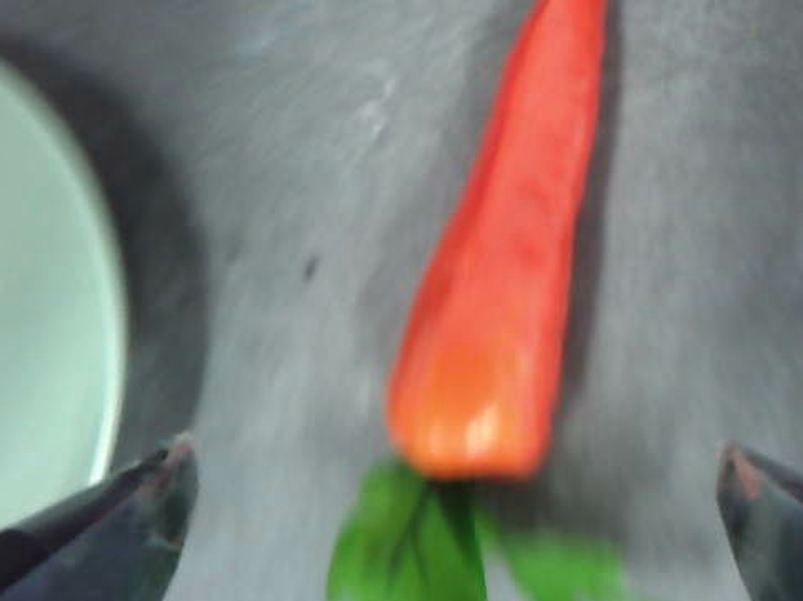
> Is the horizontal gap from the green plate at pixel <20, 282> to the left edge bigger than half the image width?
no
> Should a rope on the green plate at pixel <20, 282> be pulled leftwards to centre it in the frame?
no
